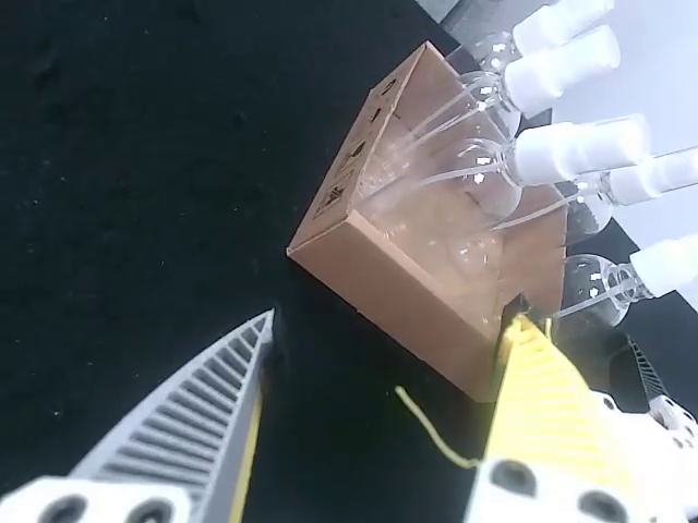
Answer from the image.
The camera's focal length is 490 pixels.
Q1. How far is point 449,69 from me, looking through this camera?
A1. Roughly 30.7 centimetres from the viewpoint.

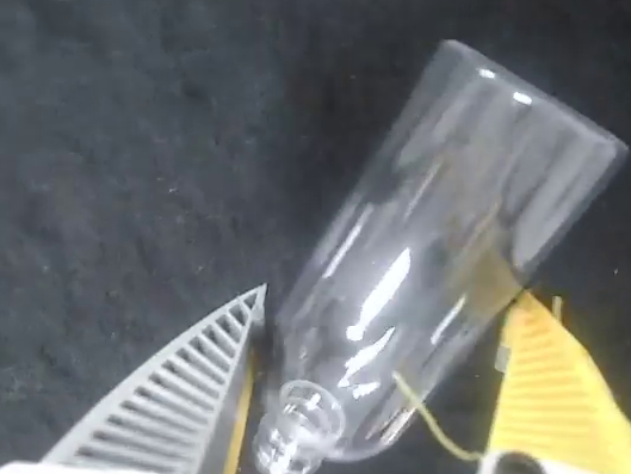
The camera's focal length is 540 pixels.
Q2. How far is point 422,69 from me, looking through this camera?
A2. Roughly 12.2 centimetres from the viewpoint.

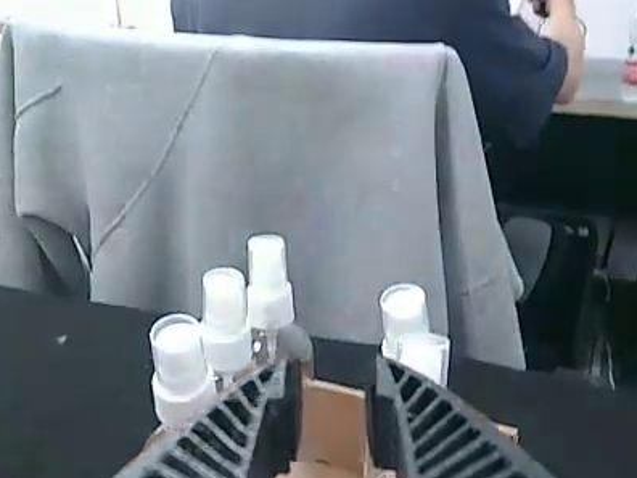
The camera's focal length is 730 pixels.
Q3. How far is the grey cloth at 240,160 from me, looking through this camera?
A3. Roughly 65.2 centimetres from the viewpoint.

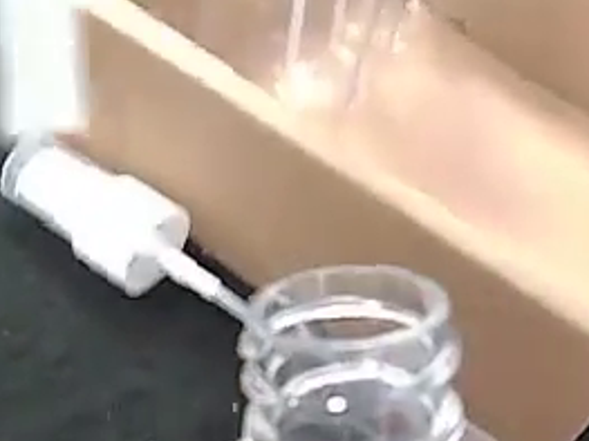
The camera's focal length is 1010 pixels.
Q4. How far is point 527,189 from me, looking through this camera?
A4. Roughly 31.1 centimetres from the viewpoint.

